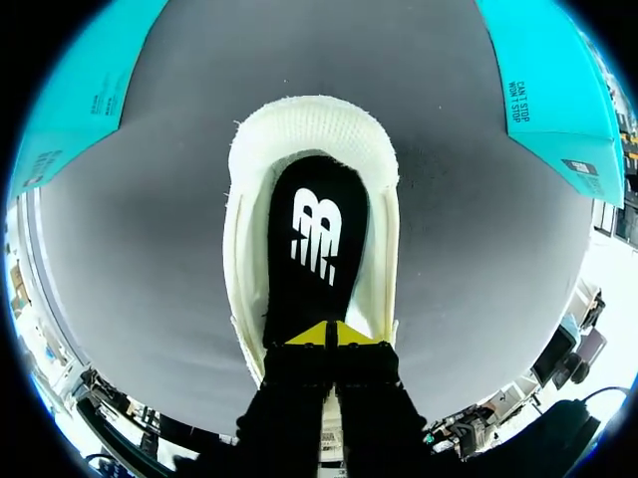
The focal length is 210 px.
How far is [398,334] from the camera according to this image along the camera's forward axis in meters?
0.214

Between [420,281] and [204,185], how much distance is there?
0.700ft

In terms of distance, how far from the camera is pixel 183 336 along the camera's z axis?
0.190 meters

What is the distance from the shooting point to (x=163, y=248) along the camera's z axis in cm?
15.4

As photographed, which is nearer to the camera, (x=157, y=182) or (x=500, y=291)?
(x=157, y=182)

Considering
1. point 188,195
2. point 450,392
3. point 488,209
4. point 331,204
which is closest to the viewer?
point 331,204

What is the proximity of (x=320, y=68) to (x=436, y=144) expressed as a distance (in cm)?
11.5

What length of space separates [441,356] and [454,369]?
0.258 ft

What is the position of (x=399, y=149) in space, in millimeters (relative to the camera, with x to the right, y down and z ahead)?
(53, -76, 149)

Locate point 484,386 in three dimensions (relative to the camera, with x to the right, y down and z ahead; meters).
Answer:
(0.409, 0.381, 0.351)

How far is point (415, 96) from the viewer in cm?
13.3

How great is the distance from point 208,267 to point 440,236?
215 millimetres

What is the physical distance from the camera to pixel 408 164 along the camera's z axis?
154 millimetres

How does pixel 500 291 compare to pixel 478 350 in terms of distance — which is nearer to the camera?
pixel 500 291

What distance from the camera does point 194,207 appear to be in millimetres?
147

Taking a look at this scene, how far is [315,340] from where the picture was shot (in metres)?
0.083

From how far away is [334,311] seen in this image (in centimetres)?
13.7

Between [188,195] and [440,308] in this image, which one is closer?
[188,195]

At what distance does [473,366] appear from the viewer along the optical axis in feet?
0.926

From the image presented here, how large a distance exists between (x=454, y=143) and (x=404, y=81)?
71mm

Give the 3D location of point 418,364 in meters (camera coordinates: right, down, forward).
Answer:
(0.121, 0.169, 0.244)

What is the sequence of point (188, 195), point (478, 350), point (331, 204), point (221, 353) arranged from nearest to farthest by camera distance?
point (331, 204)
point (188, 195)
point (221, 353)
point (478, 350)

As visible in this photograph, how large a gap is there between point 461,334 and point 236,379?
1.038 feet
